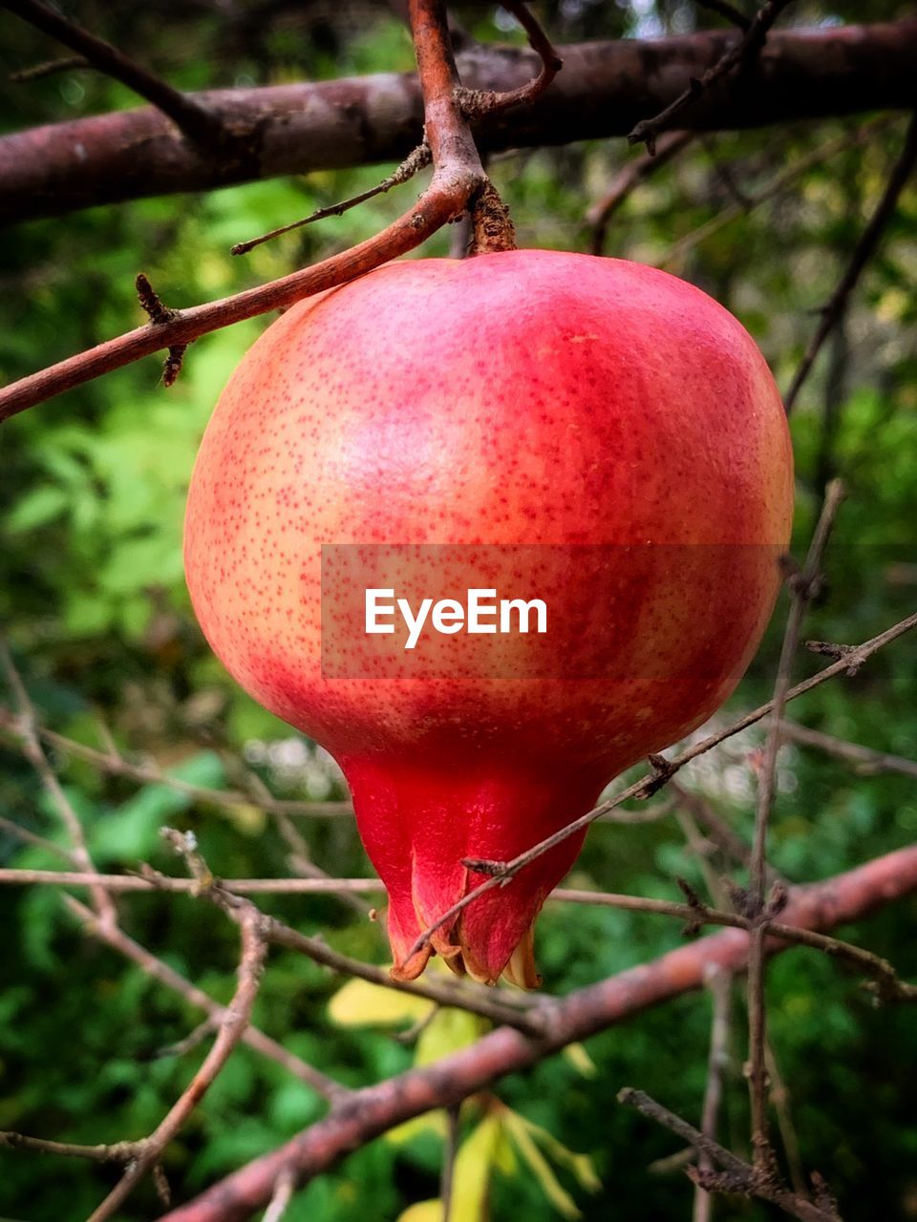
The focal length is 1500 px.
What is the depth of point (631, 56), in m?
0.283
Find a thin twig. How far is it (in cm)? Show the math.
Location: (762, 823)
Edges: (757, 1169), (835, 480)
Apparent size = √((835 - 757)² + (1169 - 480)²) = 693 px
Actual size ≈ 9.6 cm
Distance from the camera = focal length · actual size / apparent size = 1500 · 9.6 / 693 = 20.8 cm
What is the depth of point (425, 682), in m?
0.191
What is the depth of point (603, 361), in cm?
18.6
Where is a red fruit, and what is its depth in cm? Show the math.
Location: (490, 471)
Edges: (398, 972), (558, 257)
Apparent size = √((558 - 398)² + (972 - 257)²) = 733 px
Actual size ≈ 9.3 cm
Distance from the camera = focal length · actual size / apparent size = 1500 · 9.3 / 733 = 19.0 cm
